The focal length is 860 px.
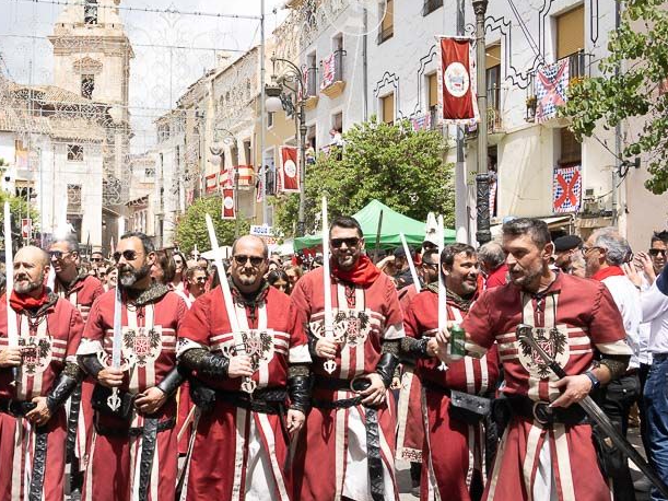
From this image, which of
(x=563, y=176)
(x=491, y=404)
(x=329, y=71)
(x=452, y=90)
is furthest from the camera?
(x=329, y=71)

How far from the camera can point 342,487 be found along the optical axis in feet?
17.7

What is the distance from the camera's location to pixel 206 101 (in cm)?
4238

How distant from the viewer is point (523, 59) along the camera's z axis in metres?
22.1

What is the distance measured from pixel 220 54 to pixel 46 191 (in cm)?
3138

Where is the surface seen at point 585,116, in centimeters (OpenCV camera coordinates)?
(276, -149, 986)

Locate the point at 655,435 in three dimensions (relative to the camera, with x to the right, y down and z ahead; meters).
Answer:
(2.35, 1.36, 6.64)

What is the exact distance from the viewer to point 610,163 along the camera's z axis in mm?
18906

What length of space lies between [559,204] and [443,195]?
395 cm

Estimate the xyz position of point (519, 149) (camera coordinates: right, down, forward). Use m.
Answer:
(4.63, -2.56, 22.26)

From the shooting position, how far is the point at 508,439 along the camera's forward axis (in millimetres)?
4230

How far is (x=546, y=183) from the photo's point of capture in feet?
69.5

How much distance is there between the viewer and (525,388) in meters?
4.16

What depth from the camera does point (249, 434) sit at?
16.9 feet

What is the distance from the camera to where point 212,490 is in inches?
200

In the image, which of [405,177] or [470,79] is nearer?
[470,79]

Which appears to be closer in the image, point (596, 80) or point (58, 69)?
point (596, 80)

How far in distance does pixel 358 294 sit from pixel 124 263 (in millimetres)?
1530

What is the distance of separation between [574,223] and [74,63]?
75.1ft

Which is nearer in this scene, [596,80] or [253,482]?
[253,482]

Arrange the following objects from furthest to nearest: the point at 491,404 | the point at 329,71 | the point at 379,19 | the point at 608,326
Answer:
the point at 329,71 → the point at 379,19 → the point at 491,404 → the point at 608,326

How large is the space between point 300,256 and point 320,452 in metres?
14.1

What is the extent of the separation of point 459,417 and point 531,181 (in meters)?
16.7
